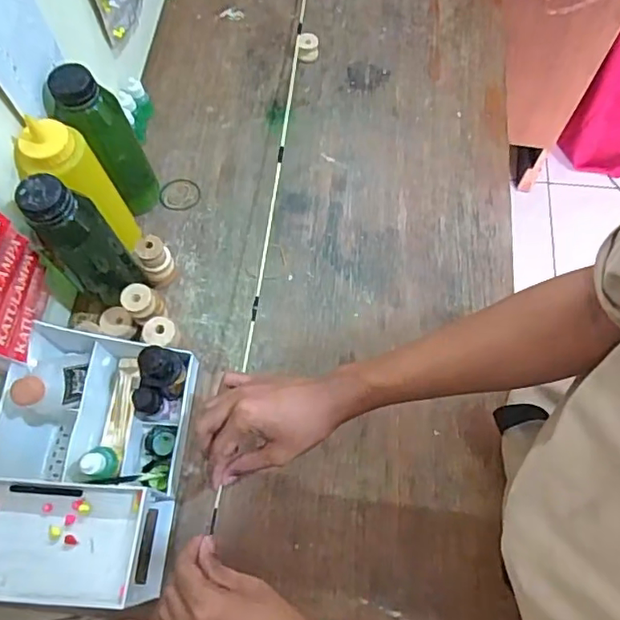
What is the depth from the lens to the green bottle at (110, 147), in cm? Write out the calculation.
Opposite edges: (50, 71), (159, 199)
Actual size parallel to the image plane ≈ 18.0 cm
Apparent size = √((159 − 50)² + (199 − 71)²) = 168 px
Focal length ≈ 570 px
Distance from the camera = focal length × actual size / apparent size = 570 × 18.0 / 168 = 61.1 cm
